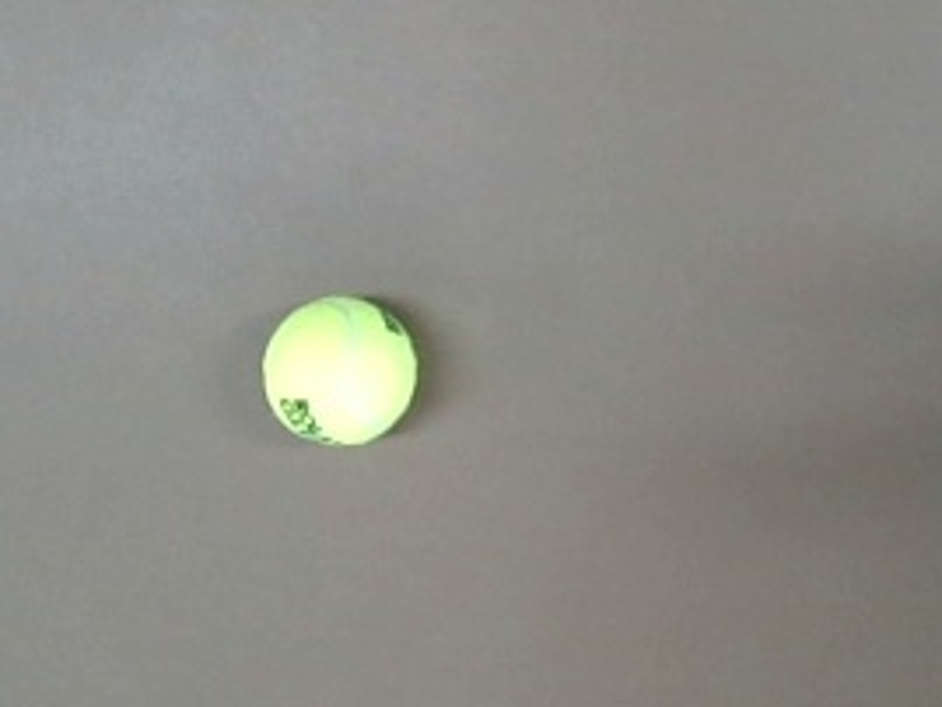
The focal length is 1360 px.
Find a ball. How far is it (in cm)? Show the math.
Pixel: (337, 358)
Opposite edges: (264, 371), (414, 371)
Size in the image = 414 - 264 = 150 px
True size ≈ 6.6 cm
Depth = focal length * true size / size in the image = 1360 * 6.6 / 150 = 59.8 cm
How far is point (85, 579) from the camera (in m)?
0.660
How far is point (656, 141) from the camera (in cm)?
64.1
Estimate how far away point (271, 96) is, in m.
0.640
